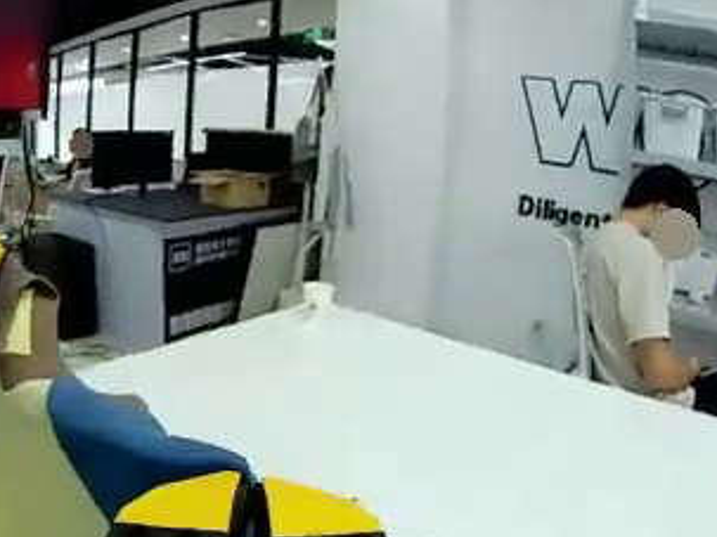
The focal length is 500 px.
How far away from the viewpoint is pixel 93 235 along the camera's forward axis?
247.3 centimetres

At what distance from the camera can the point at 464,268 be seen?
2819 millimetres

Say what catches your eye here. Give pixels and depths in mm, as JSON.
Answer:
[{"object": "white table", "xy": [588, 488], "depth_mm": 607}]

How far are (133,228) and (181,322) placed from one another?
542 mm

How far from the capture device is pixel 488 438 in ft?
2.393

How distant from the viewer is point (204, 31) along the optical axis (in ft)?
13.668

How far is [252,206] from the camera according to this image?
265.6cm

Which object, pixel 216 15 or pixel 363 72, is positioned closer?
pixel 363 72

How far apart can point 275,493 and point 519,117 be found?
2.754m

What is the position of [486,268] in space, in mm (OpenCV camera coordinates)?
(724, 5, 2762)

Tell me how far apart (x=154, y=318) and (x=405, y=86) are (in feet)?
5.873

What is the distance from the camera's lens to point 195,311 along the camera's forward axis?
247.9 centimetres

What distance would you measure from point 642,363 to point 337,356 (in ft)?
2.408

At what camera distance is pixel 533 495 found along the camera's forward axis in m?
0.592

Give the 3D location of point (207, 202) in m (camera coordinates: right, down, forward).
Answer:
(-0.811, -0.359, 2.600)

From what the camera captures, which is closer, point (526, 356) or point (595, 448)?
point (595, 448)

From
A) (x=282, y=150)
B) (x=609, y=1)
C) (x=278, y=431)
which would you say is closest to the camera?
(x=278, y=431)

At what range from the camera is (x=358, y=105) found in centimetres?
271.7
